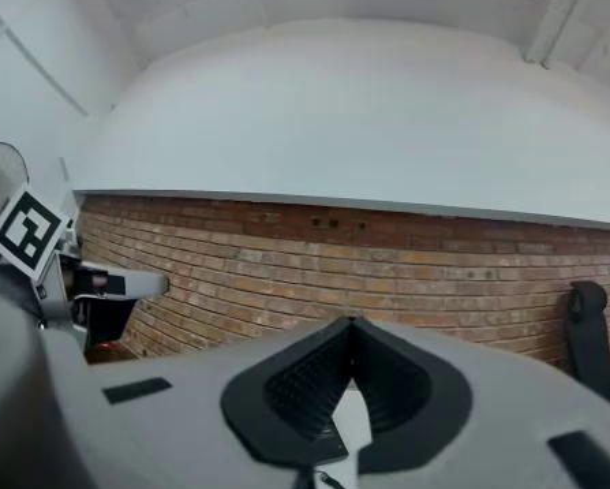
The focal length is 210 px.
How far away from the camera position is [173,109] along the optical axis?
3.894 feet

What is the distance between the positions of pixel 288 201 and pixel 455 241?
693 millimetres

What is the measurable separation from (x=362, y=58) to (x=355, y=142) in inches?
28.13

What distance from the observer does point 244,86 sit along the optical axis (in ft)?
3.442

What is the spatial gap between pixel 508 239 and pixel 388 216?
545mm

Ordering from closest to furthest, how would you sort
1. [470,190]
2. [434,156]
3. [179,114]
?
[470,190] < [434,156] < [179,114]

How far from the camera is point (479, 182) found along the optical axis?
0.574 meters

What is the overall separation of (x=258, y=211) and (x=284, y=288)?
1.212 feet

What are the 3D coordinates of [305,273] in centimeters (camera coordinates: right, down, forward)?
(-0.1, 11.5, 81.3)

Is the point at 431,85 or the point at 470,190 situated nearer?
the point at 470,190

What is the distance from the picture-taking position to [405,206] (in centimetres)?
67.3

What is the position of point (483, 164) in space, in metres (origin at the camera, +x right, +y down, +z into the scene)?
(0.701, -0.308, 0.582)

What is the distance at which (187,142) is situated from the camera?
1.018 m

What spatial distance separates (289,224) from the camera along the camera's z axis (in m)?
0.883

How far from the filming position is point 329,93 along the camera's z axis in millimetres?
863

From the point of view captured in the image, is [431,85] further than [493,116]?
Yes

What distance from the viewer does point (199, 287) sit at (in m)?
0.923

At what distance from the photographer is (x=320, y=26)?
3.674 ft

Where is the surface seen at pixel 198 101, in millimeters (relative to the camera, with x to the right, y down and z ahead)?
(-739, -889, 1129)

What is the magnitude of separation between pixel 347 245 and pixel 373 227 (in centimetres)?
12.7

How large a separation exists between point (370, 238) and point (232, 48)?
6.299 feet

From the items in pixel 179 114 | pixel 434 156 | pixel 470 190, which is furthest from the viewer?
pixel 179 114

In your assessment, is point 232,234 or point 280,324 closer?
point 280,324
